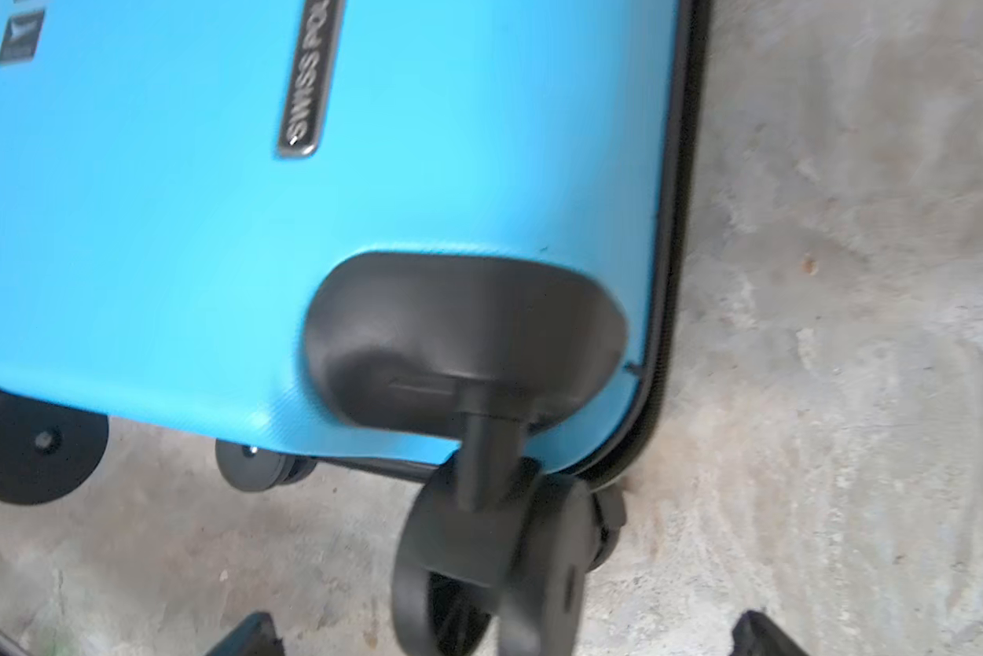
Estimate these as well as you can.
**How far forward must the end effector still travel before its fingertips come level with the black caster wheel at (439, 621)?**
3.6 cm

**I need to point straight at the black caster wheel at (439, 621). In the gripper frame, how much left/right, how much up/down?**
1.3 cm left, 4.2 cm down

